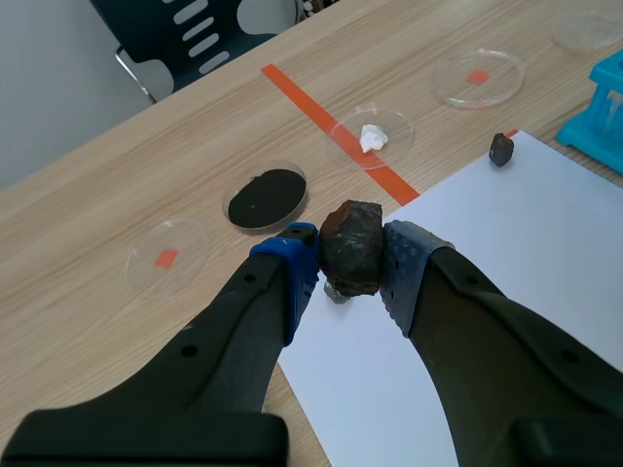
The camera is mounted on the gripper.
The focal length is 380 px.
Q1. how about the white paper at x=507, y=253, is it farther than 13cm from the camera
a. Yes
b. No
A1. a

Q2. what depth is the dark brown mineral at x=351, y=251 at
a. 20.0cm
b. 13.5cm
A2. b

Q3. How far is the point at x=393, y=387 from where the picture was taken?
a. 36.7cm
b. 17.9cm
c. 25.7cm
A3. c

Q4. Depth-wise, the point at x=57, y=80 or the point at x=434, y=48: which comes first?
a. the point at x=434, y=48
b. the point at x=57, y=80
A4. a

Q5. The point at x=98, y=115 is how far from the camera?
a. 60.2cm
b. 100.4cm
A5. b

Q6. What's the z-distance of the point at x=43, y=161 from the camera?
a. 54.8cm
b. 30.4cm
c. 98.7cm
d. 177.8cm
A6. c

